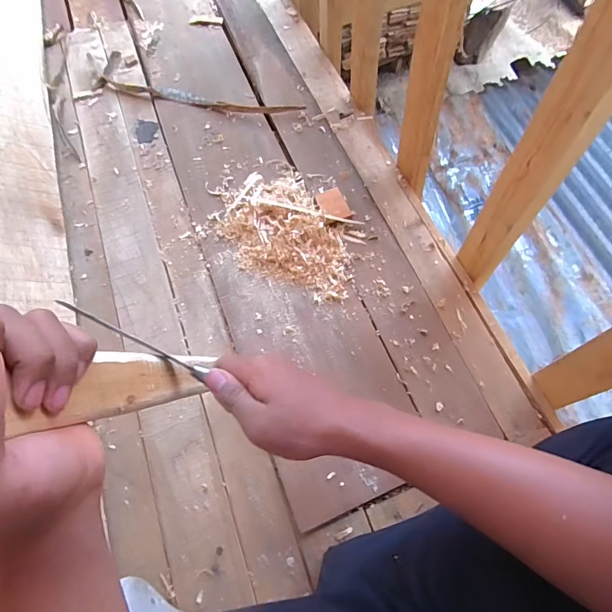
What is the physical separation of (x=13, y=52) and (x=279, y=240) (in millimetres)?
702

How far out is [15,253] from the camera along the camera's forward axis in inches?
23.95

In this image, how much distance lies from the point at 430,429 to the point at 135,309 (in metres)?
0.492

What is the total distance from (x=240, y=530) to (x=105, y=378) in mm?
333

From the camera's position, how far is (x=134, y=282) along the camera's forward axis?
651 mm

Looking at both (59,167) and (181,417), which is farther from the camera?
(59,167)

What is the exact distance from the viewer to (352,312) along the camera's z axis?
1.984 feet

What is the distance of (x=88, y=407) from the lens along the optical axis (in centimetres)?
24.2

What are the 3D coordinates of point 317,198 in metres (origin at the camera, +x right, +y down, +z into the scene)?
(0.019, -0.178, 0.680)

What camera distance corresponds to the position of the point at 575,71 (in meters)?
0.349

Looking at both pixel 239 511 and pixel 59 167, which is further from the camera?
pixel 59 167

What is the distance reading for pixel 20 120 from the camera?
739mm

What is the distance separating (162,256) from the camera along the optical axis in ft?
2.200

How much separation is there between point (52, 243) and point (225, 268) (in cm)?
28.0

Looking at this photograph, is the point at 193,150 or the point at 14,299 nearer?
the point at 14,299

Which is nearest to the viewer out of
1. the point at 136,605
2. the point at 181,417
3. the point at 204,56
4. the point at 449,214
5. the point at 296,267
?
the point at 136,605

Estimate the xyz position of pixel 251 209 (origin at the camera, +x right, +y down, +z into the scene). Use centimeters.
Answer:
(-8.8, -15.7, 66.3)

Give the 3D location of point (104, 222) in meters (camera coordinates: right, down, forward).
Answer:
(-0.346, -0.143, 0.704)

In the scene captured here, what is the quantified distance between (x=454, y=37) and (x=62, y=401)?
55.7 centimetres

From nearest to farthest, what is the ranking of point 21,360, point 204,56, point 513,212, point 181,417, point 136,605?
point 21,360 < point 136,605 < point 513,212 < point 181,417 < point 204,56

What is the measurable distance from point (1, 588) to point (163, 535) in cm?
32.5

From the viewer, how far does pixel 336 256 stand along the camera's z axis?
633mm

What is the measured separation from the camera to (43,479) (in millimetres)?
182
